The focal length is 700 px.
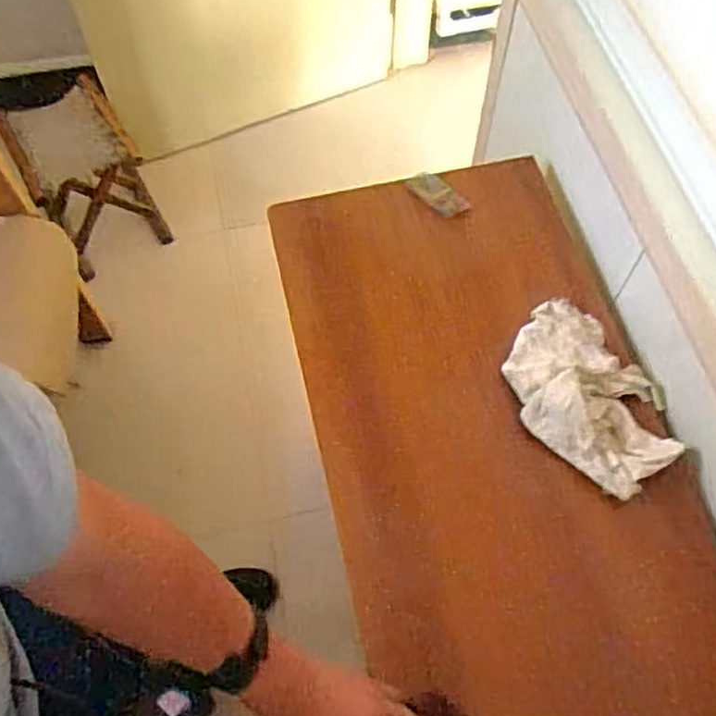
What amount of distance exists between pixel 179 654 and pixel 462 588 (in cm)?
42.8

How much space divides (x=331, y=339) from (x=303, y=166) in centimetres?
121.9

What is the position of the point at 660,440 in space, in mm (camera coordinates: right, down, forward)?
(340, 93, 784)

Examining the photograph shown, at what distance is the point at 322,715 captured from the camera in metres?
0.61

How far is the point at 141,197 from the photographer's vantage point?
1.69 meters

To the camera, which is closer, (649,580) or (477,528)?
(649,580)

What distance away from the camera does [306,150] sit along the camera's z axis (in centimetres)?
198.0

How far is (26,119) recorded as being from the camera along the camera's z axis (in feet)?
5.22

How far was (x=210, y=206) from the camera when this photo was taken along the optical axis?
1.88m

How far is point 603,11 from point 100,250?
142.9 centimetres

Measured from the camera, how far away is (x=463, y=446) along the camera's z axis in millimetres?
874

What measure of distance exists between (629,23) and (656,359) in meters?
0.41

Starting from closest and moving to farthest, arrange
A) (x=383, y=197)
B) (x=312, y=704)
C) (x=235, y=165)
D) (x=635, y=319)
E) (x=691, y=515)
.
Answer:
(x=312, y=704) < (x=691, y=515) < (x=635, y=319) < (x=383, y=197) < (x=235, y=165)

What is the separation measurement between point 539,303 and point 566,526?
269 mm

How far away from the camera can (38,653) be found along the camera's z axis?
50.7cm

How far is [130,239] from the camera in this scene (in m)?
1.88

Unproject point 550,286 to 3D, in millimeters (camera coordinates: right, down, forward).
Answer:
(249, -93, 906)

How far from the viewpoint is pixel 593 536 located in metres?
0.81

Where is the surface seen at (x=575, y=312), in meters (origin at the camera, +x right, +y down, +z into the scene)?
(0.268, -0.056, 0.863)

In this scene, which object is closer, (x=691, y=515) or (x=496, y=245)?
(x=691, y=515)

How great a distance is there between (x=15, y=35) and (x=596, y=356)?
1603 mm

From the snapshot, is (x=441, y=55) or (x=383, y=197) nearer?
(x=383, y=197)

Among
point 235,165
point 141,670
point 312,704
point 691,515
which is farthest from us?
point 235,165
